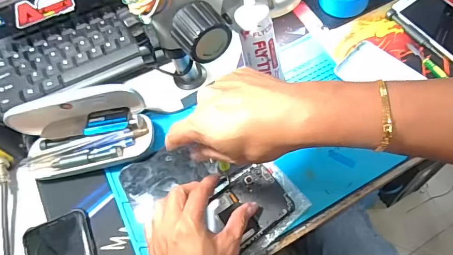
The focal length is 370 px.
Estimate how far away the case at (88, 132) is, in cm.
45.8
